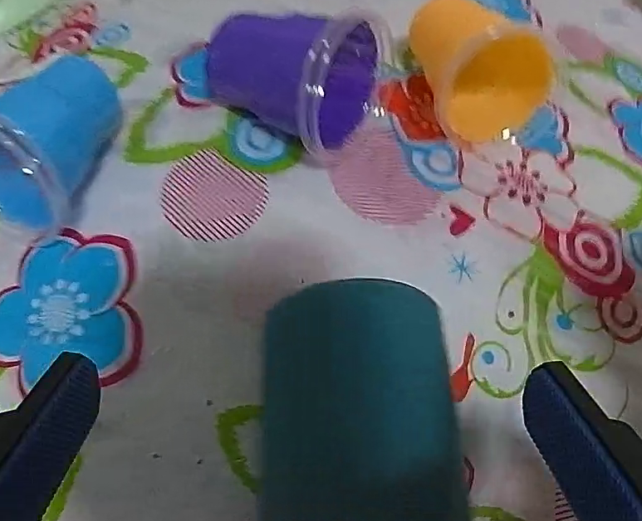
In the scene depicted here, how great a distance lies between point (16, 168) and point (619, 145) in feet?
1.159

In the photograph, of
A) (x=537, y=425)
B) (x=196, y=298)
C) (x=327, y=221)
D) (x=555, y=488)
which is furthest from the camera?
(x=327, y=221)

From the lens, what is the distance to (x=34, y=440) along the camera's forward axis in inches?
3.13

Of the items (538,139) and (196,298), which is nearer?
(196,298)

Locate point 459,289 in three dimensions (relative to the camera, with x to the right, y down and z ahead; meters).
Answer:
(0.063, 0.014, 0.226)

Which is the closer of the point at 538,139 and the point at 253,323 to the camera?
the point at 253,323

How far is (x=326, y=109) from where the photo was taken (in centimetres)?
26.9

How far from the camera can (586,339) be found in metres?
0.214

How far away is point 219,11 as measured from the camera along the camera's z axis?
33.6cm

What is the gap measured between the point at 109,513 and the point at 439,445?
0.129m

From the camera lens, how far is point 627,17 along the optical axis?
36.8 cm

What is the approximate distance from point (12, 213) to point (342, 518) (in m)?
0.220

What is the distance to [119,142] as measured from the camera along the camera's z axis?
0.874 feet

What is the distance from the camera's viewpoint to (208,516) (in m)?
0.174

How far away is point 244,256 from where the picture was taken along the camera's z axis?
23.2cm

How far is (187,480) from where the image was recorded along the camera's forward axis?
18.1 centimetres

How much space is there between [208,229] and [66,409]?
0.499ft

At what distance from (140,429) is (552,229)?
0.708 ft

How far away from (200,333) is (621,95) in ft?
1.040

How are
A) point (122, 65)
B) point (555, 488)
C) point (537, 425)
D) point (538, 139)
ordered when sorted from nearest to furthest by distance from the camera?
1. point (537, 425)
2. point (555, 488)
3. point (538, 139)
4. point (122, 65)

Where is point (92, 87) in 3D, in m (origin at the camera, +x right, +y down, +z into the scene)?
(-0.116, -0.086, 0.229)

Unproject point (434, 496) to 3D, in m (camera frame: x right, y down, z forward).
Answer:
(0.031, 0.065, 0.127)

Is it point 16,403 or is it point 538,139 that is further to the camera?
point 538,139
